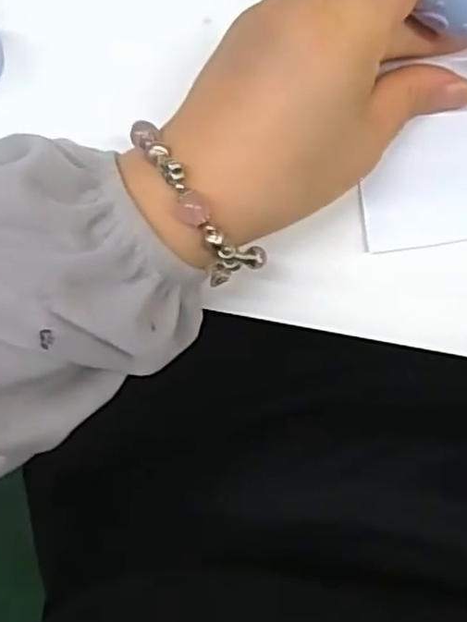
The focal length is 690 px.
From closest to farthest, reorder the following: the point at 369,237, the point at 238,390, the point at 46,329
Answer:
1. the point at 46,329
2. the point at 369,237
3. the point at 238,390

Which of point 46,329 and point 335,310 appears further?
point 335,310

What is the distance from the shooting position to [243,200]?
218 mm

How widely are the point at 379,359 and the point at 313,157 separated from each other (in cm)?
22.1

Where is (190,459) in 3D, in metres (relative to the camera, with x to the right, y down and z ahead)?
(-0.021, 0.074, 0.360)

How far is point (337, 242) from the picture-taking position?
10.46 inches

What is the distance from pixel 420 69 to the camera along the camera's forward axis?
0.792ft

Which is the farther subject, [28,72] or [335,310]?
[28,72]

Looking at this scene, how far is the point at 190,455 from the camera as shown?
36.2 cm

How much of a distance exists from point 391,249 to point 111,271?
0.11 m

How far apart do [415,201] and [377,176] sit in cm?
1.8

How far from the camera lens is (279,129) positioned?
0.21 meters

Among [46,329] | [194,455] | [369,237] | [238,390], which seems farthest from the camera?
[238,390]

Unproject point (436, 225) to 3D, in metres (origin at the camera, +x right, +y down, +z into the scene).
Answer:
(0.079, -0.033, 0.261)

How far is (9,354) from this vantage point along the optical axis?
0.721 ft

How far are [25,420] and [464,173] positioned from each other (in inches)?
7.28

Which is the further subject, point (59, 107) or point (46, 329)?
point (59, 107)

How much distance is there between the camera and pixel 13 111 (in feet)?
1.01

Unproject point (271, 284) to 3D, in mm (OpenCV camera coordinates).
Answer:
(15, -11, 271)

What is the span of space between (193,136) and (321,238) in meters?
0.07

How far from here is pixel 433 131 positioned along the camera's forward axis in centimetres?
26.2

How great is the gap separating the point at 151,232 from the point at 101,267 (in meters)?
0.02

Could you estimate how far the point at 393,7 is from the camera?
20.2 centimetres
